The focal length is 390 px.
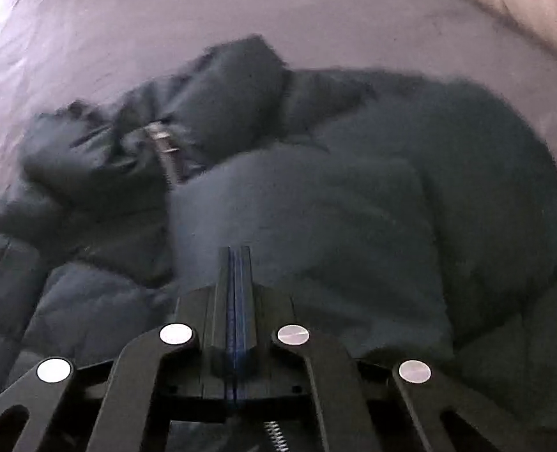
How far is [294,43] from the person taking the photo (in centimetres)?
47.5

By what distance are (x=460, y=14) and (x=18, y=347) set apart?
0.717m

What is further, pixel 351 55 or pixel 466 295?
pixel 351 55

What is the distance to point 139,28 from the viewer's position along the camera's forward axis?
1.755 feet

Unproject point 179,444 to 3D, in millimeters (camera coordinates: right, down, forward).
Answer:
(-50, 123, 187)

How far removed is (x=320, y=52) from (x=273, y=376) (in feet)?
1.510

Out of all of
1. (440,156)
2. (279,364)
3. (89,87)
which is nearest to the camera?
(279,364)

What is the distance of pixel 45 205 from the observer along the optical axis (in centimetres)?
28.6

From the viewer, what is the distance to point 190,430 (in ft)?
0.635

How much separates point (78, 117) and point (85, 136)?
0.048 metres

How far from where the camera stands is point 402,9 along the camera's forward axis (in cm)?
53.1

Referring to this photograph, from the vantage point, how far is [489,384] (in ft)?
0.641

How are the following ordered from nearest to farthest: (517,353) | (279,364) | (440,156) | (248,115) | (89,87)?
(279,364) → (517,353) → (440,156) → (248,115) → (89,87)

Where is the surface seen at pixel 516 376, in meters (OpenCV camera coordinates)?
(0.147, 0.097, 0.196)

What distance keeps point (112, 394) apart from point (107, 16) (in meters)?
0.717

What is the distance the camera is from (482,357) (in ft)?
0.673

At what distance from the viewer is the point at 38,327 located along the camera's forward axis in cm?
23.1

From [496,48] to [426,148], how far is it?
0.327m

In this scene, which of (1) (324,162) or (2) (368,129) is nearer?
(1) (324,162)

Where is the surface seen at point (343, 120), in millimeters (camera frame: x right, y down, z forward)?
(58, -90, 331)

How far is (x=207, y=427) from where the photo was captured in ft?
0.641

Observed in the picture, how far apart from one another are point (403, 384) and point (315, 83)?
340 millimetres
